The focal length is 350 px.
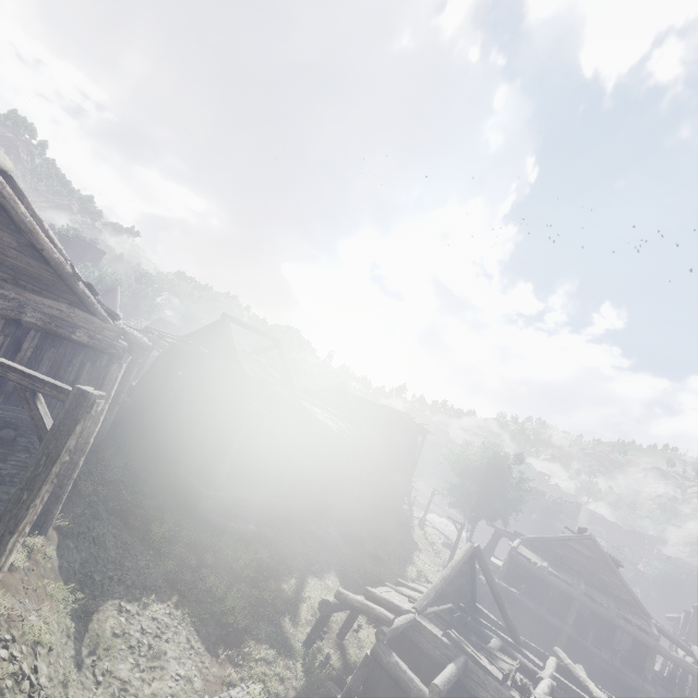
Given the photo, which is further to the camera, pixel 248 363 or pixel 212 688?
pixel 248 363

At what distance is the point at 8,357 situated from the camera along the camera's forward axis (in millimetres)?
8719

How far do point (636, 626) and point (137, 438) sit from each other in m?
33.0

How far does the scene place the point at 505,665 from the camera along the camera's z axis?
13430mm

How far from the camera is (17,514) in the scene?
14.8 feet

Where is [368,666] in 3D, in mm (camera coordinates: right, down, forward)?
(652, 10853, 11914)

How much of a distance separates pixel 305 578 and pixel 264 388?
1035cm

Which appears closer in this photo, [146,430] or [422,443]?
[146,430]

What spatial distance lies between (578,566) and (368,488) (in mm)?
17290

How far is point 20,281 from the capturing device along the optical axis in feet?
28.7

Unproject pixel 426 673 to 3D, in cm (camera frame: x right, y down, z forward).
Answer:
(285, 1185, 1275)

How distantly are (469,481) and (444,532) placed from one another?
10.9 m

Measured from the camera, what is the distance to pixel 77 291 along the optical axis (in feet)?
31.1

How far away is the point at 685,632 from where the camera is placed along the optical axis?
98.8ft

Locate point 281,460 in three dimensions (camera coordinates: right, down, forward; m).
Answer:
(-4.59, 7.65, 23.88)

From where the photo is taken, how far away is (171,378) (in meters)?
23.5

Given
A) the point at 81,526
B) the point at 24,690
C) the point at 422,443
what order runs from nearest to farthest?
the point at 24,690 → the point at 81,526 → the point at 422,443

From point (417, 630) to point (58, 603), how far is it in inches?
470

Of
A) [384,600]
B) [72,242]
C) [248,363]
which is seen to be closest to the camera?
[384,600]

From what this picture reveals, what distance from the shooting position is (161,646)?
10227 millimetres

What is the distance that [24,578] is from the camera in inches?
324

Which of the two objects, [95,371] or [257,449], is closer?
[95,371]

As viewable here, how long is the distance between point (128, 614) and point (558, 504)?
79.8 metres
